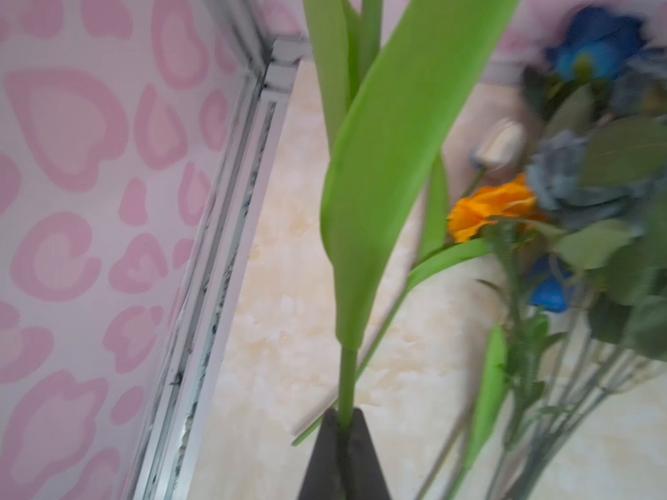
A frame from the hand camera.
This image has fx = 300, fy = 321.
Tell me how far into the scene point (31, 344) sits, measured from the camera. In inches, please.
8.2 inches, roughly.
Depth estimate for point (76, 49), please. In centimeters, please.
Maybe 19.7 centimeters.
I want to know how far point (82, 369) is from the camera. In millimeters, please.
Close to 246 millimeters.
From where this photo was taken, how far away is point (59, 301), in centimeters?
Approximately 21.9 centimeters.
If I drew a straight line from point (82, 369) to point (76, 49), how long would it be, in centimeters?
Estimated: 21.7 centimeters.
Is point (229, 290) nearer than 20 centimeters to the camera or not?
no
